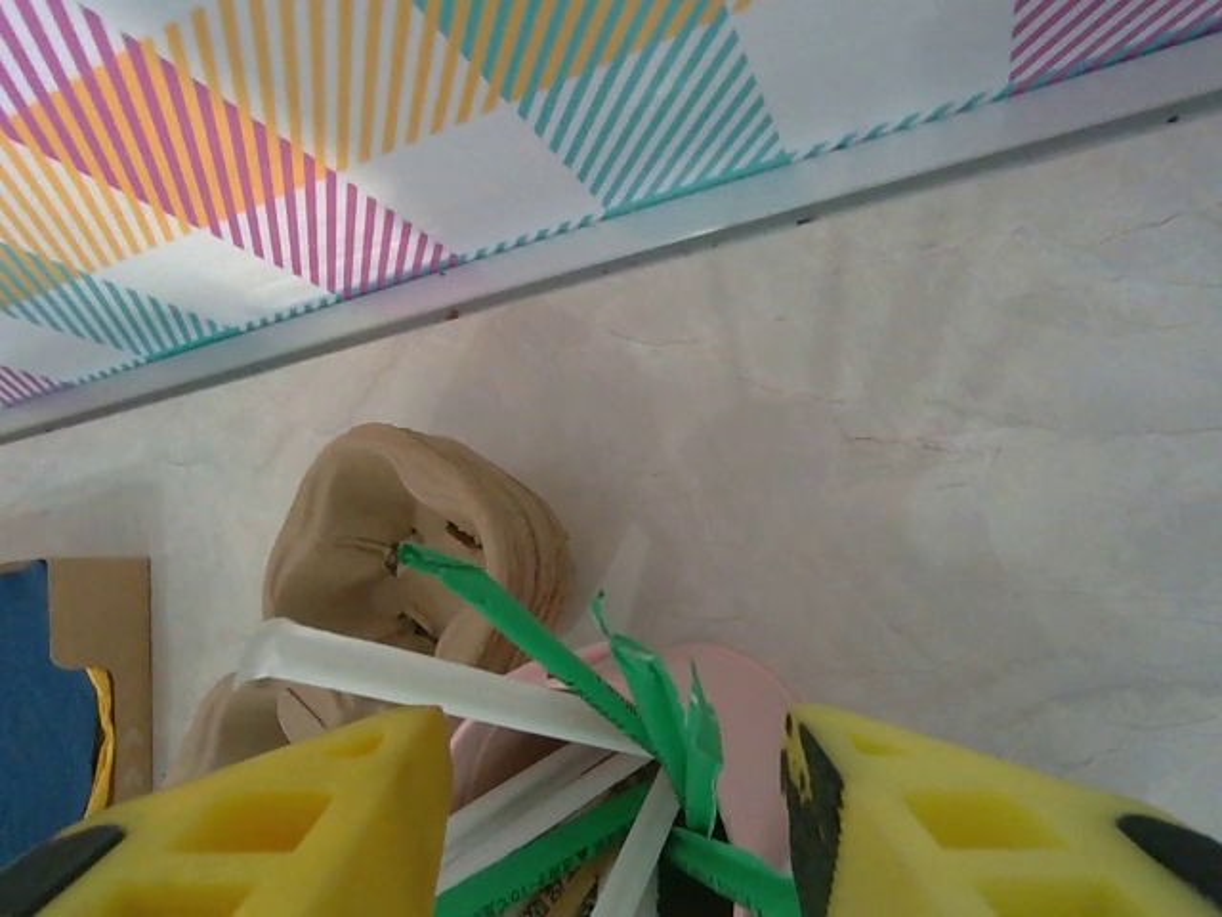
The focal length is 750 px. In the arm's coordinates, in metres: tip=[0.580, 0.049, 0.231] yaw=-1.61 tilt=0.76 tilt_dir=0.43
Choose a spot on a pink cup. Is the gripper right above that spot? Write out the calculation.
Pink cup: pixel (745, 709)
Spot straight below the gripper: (835, 656)
Gap right in the image ≈ -0.029 m
Gap up in the image ≈ -0.017 m
Image right, in the arm's axes = (cos(yaw), sin(yaw)) = (cos(-1.61), sin(-1.61)) = (-0.039, -0.999)
Image up, in the arm's axes = (-sin(yaw), cos(yaw)) = (0.999, -0.039)
Move = gap right · image right + gap up · image up = -0.029 · (-0.039, -0.999) + (-0.017) · (0.999, -0.039) = (-0.016, 0.030) m
Goal = tip + move = (0.580, 0.049) + (-0.016, 0.030) = (0.564, 0.079) m
Length of the move = √((-0.016)² + 0.030²) = 0.034 m
Lined up (within 0.02 m)? 0.034 ≥ 0.02, so no
